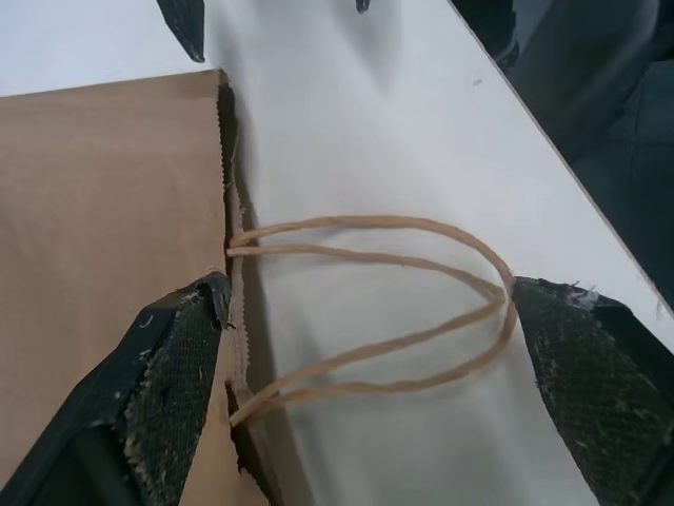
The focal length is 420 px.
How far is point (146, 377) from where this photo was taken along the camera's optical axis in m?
0.06

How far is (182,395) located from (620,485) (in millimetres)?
75

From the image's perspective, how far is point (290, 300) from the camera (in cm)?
16.5

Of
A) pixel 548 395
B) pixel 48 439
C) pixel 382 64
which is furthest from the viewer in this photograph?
pixel 382 64

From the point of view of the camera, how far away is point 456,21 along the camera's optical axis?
18.8 cm

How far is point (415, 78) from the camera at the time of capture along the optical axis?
0.19 m

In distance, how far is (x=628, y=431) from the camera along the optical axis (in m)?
0.06

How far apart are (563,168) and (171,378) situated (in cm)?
14.9

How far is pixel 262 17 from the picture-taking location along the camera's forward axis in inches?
9.12

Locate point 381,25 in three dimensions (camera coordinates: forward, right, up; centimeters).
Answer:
(20.4, 2.2, 11.5)

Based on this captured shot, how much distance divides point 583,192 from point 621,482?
0.360 ft

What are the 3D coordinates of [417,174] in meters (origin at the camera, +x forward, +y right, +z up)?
(0.172, 0.033, 0.034)

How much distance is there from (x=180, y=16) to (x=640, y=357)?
0.18 m

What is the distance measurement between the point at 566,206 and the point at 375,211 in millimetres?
71

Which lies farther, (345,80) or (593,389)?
(345,80)

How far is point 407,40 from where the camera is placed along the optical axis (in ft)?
0.65

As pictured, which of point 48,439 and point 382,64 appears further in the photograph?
point 382,64

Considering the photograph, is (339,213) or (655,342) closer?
(655,342)

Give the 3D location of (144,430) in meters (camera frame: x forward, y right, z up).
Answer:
(0.062, -0.029, -0.026)

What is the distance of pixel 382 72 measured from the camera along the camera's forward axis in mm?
197

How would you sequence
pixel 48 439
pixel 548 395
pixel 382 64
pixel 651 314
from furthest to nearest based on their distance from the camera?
pixel 382 64
pixel 651 314
pixel 548 395
pixel 48 439

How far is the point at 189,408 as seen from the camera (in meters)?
0.08

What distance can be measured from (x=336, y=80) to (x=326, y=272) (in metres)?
0.10
